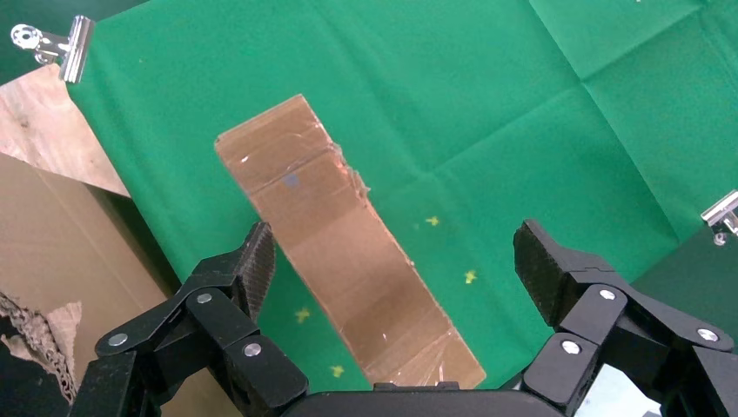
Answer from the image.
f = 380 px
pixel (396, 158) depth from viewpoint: 0.449 m
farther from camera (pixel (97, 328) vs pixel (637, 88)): pixel (637, 88)
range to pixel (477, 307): 0.463 m
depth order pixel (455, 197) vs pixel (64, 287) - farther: pixel (455, 197)
